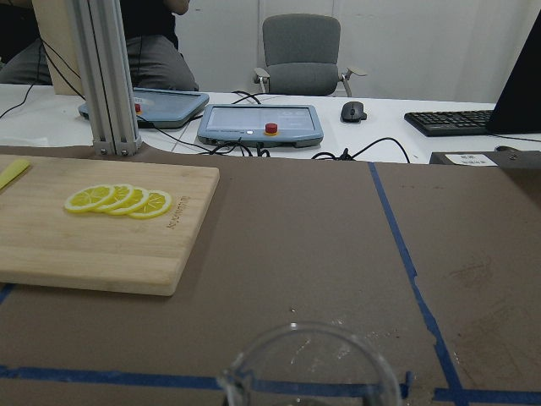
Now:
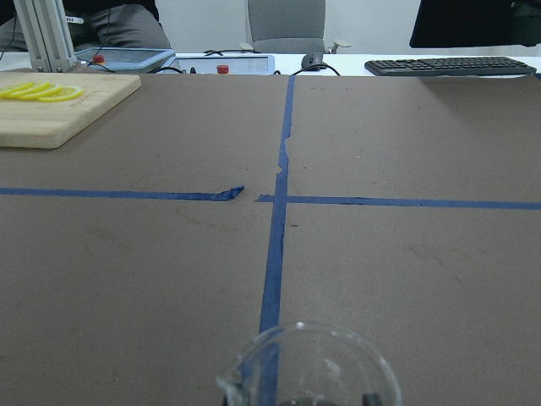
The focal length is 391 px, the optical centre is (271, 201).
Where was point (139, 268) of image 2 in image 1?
out of view
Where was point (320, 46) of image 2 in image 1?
[334, 72]
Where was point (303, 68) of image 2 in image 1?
[344, 120]
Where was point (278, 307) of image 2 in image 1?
out of view
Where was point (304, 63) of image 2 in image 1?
[345, 113]
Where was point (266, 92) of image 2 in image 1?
[356, 191]
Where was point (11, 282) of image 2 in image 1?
out of view
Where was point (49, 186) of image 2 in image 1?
[191, 370]
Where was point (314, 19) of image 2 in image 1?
[328, 45]
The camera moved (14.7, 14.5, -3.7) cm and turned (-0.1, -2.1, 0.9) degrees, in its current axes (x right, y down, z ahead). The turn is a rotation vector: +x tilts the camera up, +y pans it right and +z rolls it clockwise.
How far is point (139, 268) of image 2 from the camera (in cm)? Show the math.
In image 1: out of view, so can't triangulate
Estimated depth ≈ 25.4 cm
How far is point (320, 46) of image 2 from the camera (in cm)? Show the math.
In image 1: (334, 72)
Lens distortion: small
Corrected for the turn = (334, 72) rotated by (0.1, 2.1, -0.9) degrees = (347, 69)
Parallax in x = 347 - 320 = 27 px
Pixels from centre = 347 - 271 = 76 px
Depth = (focal length · move right - pixels from centre · move ahead) / parallax = (391 · 14.7 - 76 · (-3.7)) / 27 = (5747.7 - (-281.2)) / 27 = 6028.9 / 27 = 223.3 cm
